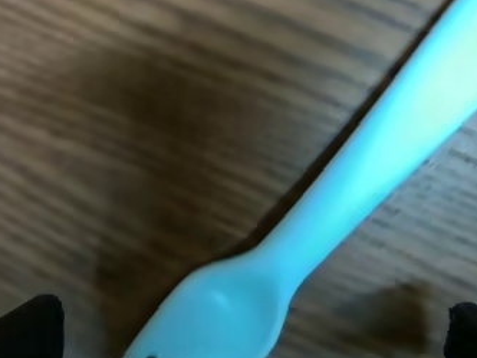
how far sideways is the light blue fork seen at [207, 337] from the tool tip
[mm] 10 millimeters to the left
